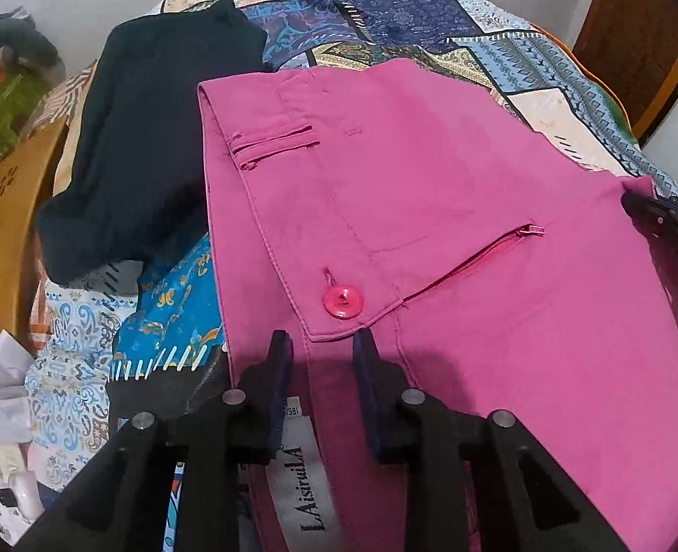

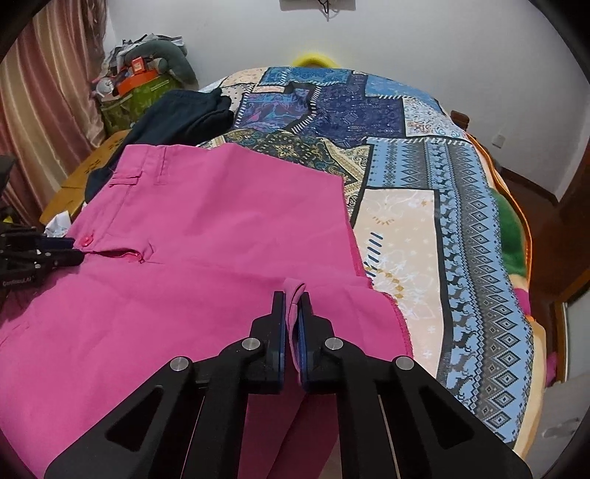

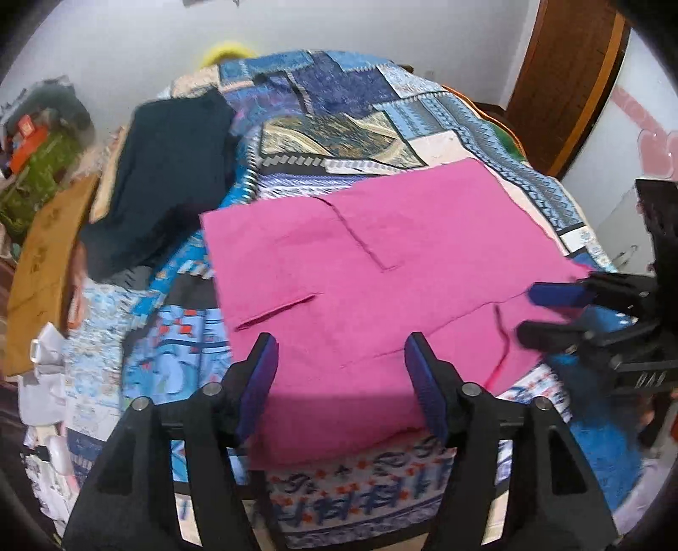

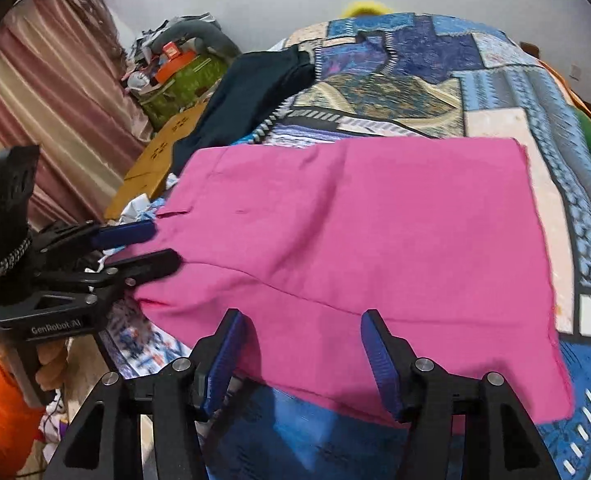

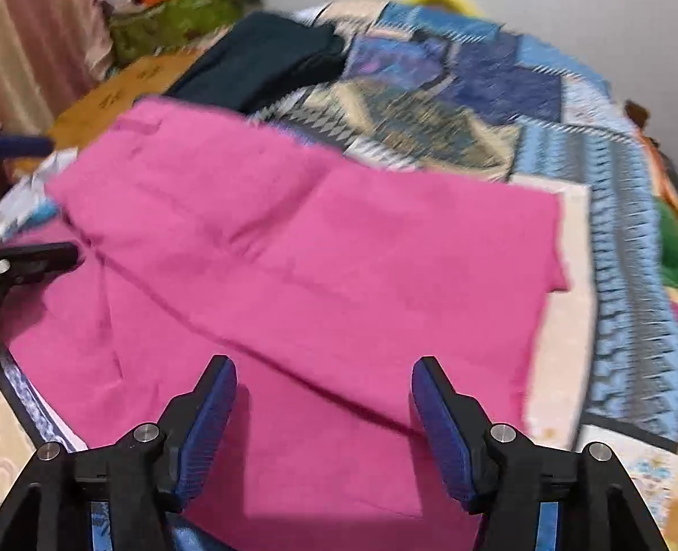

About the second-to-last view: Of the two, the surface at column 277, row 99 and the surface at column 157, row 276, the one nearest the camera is the surface at column 157, row 276.
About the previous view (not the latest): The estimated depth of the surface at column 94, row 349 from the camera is 13.1 centimetres.
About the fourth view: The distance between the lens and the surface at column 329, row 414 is 8.9 centimetres.
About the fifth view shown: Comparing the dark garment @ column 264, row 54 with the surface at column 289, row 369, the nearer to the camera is the surface at column 289, row 369.
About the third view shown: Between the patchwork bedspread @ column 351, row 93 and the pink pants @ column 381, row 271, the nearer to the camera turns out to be the pink pants.
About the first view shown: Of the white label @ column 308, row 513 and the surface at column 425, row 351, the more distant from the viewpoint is the surface at column 425, row 351.
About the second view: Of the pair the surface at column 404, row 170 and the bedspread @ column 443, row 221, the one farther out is the surface at column 404, row 170.
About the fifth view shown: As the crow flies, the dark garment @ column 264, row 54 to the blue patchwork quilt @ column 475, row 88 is 32.7 centimetres.
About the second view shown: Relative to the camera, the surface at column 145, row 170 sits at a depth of 23.8 centimetres.
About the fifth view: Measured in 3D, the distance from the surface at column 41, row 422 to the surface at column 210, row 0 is 180.1 centimetres.
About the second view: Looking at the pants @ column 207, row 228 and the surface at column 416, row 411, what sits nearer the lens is the surface at column 416, row 411.
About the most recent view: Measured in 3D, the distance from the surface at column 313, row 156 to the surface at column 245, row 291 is 10.6 centimetres.
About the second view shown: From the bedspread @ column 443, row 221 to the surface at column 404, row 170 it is 10.3 centimetres.
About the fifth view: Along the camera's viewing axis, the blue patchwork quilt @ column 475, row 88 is 47.3 centimetres out.
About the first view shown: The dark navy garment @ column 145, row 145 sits 18.2 centimetres from the camera.
